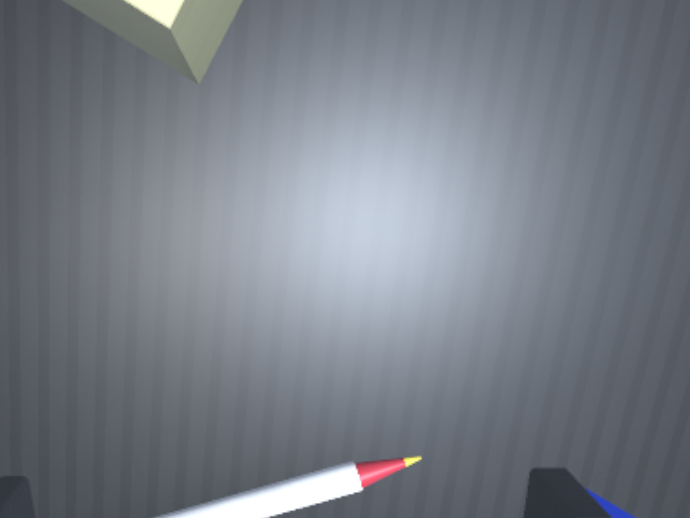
I'd like the distance from the camera to the pen at pixel column 219, row 515. Report lengths in cm. -> about 16.0 cm
How far does pixel column 33, row 166 lie from the point of view of this shot? Report lengths in cm. -> about 15.0 cm
Distance of pixel column 581, row 62 from the lens? Report lengths in cm. -> about 17.1 cm
Depth of pixel column 417, row 30 from the viewer? Report lengths in cm. -> about 16.3 cm
If you stretched a string from pixel column 480, row 436 straight to pixel column 33, row 166, how long would it be? Report lengths in cm. -> about 15.9 cm
For the log: distance between pixel column 322, row 234 and the pen at pixel column 219, row 515? Report lengths in cm. -> about 9.2 cm
